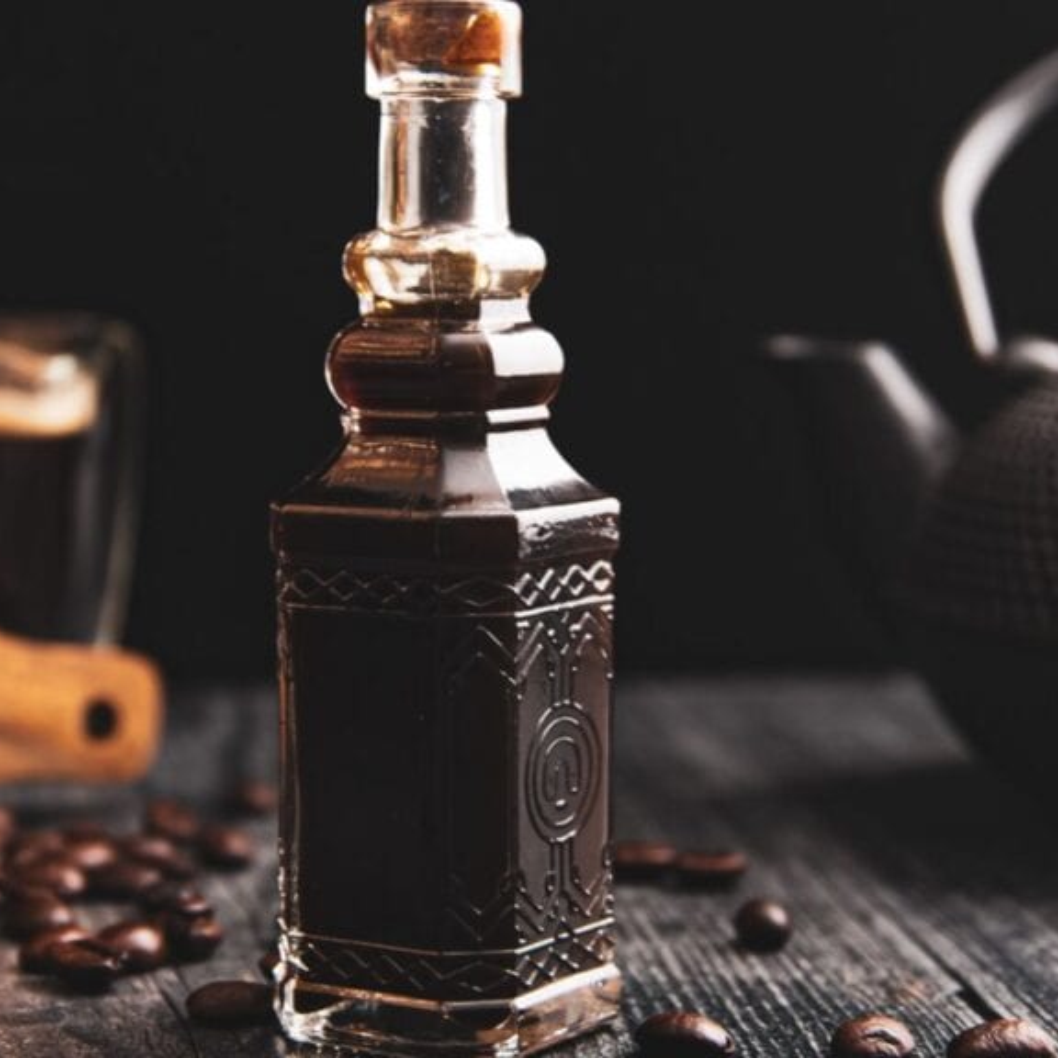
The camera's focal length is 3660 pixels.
the teapot spout measured width ... 3.0 centimetres
